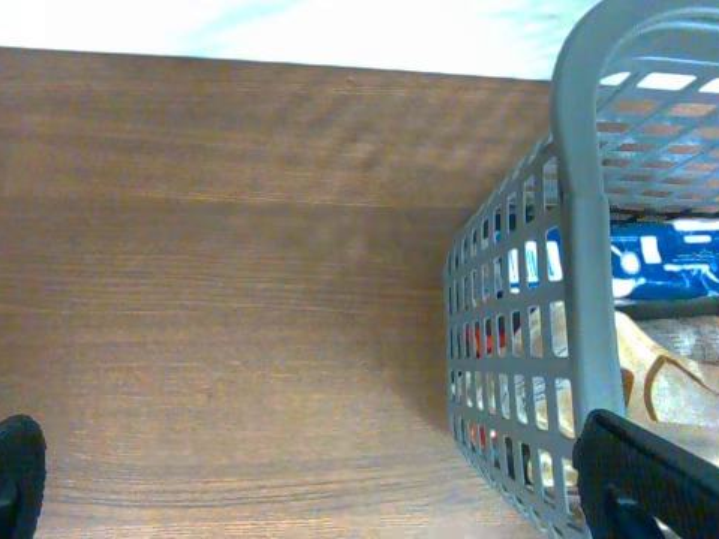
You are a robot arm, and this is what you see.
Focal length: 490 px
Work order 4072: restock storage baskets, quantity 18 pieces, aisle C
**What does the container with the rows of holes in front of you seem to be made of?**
It seems to be made of grey plastic.

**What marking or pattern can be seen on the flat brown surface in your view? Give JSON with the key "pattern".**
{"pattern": "wood grain running from side to side"}

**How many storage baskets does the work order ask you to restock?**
18 pieces

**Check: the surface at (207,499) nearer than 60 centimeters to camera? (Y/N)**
Y.

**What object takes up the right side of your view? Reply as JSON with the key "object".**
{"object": "grey basket"}

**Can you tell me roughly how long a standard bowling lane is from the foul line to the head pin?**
It is about 18.3 metres, or 60 feet, long.

